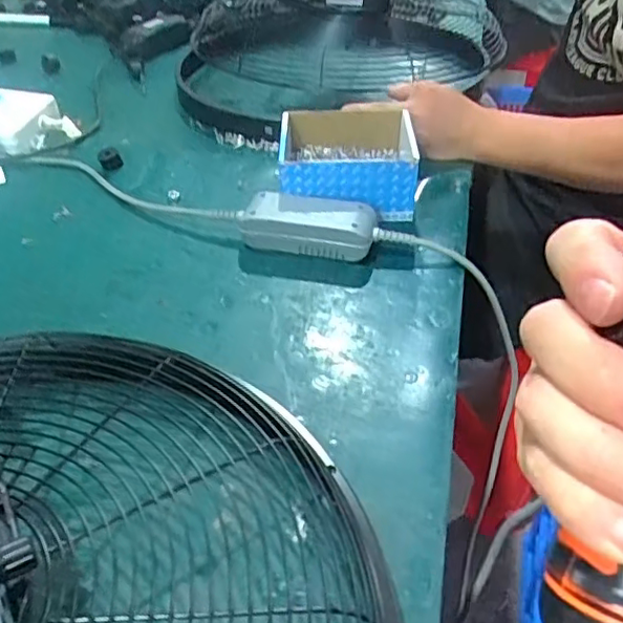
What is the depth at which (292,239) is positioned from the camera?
1.892 feet

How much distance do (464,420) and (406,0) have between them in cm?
67.6

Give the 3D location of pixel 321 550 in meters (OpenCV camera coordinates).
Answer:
(0.006, 0.143, 0.376)

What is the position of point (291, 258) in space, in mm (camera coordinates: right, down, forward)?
(-19, -49, 584)

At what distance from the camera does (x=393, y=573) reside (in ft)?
1.190

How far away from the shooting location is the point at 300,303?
0.538 meters

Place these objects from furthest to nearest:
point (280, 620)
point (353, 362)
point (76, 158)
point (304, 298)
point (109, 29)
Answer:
point (109, 29) > point (76, 158) > point (304, 298) > point (353, 362) > point (280, 620)

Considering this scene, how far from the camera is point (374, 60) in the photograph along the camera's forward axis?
906 millimetres

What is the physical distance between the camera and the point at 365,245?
1.835ft

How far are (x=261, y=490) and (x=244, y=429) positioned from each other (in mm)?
44

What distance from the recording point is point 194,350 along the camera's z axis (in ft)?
1.654

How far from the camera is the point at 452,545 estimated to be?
122.2 cm

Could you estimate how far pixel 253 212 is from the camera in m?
0.582

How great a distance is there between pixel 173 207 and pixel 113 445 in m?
0.301

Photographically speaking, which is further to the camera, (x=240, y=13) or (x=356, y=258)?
(x=240, y=13)

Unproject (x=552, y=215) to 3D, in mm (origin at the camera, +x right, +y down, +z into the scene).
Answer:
(306, -122, 798)

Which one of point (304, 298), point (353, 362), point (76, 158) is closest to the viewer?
point (353, 362)

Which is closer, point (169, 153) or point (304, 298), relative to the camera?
point (304, 298)

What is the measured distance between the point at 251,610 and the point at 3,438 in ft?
0.616

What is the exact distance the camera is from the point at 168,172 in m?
0.684

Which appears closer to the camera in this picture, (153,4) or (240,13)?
(240,13)

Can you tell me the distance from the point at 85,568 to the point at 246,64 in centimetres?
65.9

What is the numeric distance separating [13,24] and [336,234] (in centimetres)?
84.1
